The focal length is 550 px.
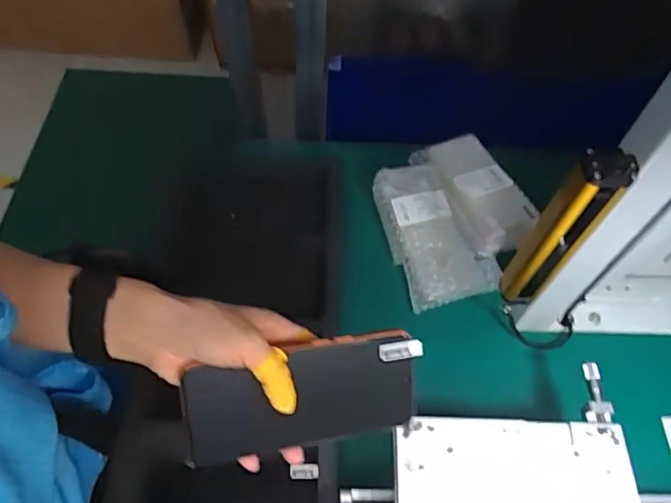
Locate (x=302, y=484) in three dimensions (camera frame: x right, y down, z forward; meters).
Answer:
(-0.032, 0.225, 0.535)

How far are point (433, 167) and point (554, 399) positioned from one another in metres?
0.310

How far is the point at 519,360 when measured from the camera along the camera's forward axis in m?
0.628

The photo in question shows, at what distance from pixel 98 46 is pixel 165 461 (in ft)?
4.798

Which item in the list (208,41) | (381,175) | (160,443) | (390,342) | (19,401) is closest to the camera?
(19,401)

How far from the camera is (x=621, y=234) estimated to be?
0.466m

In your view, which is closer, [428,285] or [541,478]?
[541,478]

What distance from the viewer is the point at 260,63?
1640mm

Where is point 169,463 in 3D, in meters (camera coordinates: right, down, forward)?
(-0.159, 0.204, 0.533)

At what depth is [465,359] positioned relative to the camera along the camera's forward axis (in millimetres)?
643

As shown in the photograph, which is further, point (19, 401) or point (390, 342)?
point (390, 342)

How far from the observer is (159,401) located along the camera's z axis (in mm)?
539

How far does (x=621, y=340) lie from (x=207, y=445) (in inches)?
19.16

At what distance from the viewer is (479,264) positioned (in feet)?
2.099

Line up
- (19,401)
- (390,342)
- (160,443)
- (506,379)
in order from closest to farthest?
(19,401)
(390,342)
(160,443)
(506,379)

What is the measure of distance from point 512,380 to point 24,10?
5.442ft

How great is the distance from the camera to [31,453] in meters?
0.293

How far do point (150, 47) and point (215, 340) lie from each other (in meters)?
1.474

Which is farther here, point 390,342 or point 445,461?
point 445,461

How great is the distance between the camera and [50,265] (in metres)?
0.362

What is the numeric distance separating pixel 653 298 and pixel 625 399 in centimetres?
12.9

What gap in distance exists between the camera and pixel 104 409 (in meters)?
0.524

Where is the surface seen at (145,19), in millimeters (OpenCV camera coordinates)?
(-526, -641, 1520)
